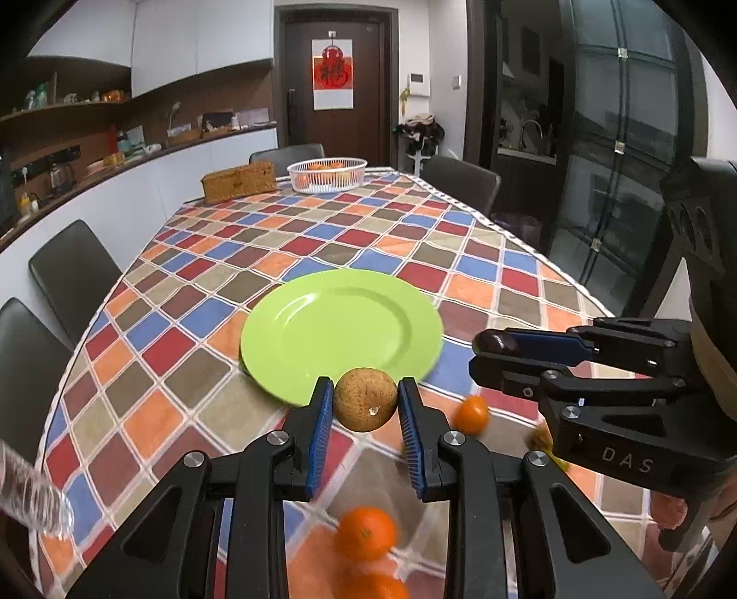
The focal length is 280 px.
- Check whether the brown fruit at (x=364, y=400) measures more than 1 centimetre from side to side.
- yes
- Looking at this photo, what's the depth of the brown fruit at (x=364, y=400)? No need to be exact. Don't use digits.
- eleven centimetres
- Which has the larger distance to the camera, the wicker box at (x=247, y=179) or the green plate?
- the wicker box
